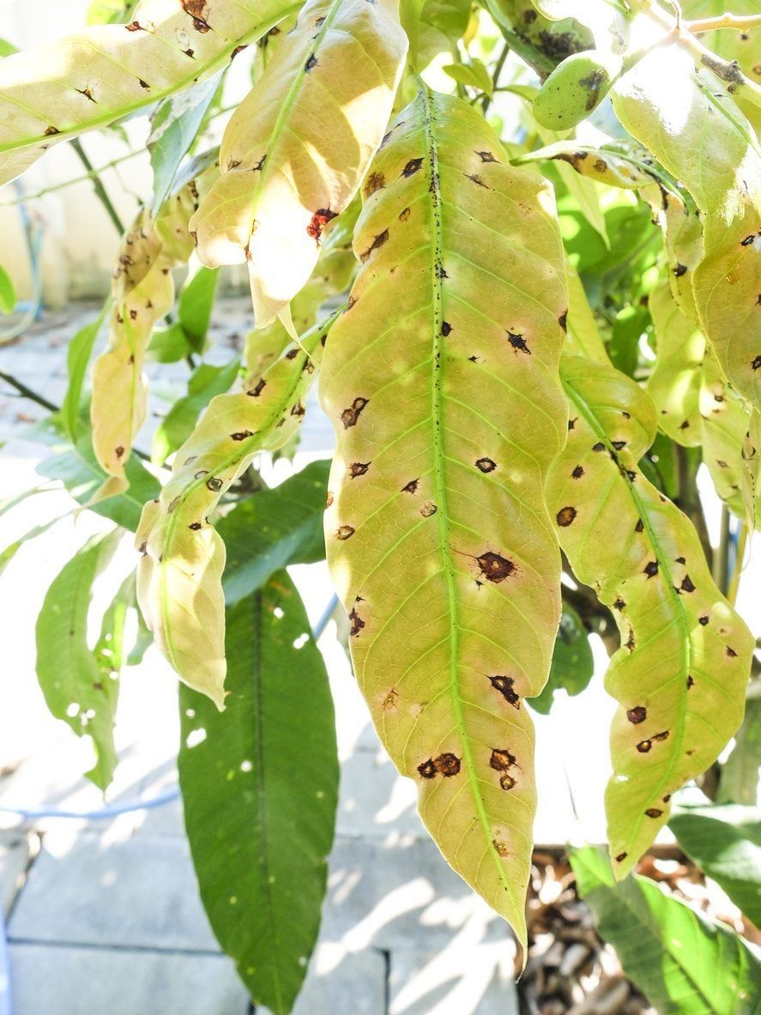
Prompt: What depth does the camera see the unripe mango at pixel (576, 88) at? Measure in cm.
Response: 31.3

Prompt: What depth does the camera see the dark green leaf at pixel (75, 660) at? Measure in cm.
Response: 58.5

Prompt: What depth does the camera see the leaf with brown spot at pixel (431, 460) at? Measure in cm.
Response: 32.8

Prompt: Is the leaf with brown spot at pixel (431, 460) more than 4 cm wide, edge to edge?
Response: yes

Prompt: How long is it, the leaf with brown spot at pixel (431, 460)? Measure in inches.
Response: 9.4

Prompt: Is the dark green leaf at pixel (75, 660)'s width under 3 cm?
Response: no

